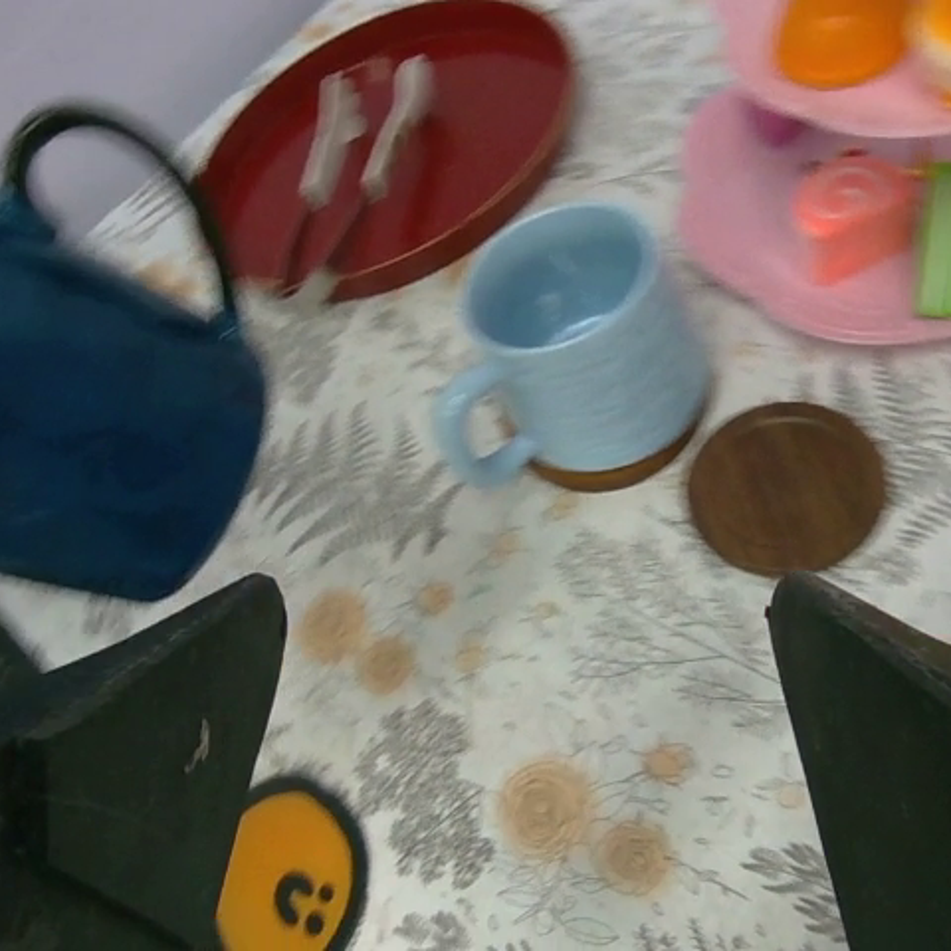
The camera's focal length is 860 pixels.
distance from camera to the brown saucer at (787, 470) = 38.9 cm
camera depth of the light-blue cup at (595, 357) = 35.1 cm
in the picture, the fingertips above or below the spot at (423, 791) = above
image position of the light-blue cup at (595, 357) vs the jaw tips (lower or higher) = higher
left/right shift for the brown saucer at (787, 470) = 11.7 cm to the right
